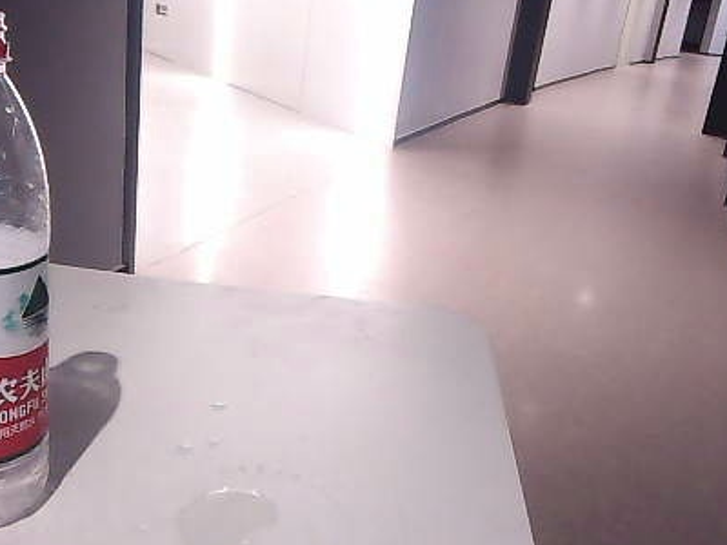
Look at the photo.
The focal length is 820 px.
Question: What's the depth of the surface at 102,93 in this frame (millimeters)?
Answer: Seen from the camera, the surface at 102,93 lies at a depth of 2328mm.

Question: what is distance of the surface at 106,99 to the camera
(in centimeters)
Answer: The range from the camera to the surface at 106,99 is 234.4cm.

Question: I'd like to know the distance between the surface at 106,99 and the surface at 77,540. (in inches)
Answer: In the real scene, the surface at 106,99 and the surface at 77,540 are separated by 84.9in, point to point.

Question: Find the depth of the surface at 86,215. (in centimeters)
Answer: The camera is separated from the surface at 86,215 by 240.1cm.

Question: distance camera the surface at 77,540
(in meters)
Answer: Relative to the camera, the surface at 77,540 sits at a depth of 0.374m.

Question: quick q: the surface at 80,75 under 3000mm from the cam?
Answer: Yes

